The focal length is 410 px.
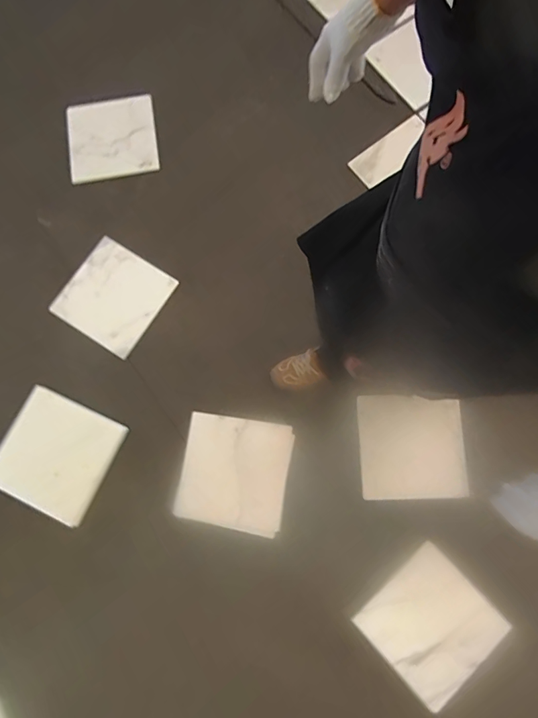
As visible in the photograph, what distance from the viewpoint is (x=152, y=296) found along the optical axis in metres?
1.449

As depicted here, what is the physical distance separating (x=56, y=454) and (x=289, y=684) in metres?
1.602

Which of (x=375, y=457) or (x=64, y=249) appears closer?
(x=375, y=457)

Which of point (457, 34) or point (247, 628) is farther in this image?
point (247, 628)

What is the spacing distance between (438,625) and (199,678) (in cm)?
145.2

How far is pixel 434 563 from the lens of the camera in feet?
3.980

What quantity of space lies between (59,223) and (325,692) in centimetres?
238.7

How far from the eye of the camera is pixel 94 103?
1.712 m

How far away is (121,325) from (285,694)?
184.6 centimetres

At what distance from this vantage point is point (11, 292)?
177.2cm

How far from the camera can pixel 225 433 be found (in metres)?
1.219

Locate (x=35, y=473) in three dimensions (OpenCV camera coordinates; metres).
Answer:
(-0.681, 0.333, 1.190)

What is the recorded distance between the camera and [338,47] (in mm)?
563

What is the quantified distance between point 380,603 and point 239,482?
54.1 centimetres

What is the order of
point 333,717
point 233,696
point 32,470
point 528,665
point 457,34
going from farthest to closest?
point 233,696 → point 333,717 → point 528,665 → point 32,470 → point 457,34

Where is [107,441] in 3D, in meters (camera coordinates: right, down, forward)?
(-0.515, 0.264, 1.303)

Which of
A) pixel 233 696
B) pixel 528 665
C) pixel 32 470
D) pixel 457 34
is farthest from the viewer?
pixel 233 696

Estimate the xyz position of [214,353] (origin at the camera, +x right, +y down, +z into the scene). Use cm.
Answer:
(-22.6, -2.1, 169.0)

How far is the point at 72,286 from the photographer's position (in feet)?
4.657

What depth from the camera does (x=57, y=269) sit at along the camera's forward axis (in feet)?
6.085

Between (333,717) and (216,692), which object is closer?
(333,717)

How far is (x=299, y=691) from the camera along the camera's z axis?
189.3cm

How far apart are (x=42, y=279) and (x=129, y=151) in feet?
2.277
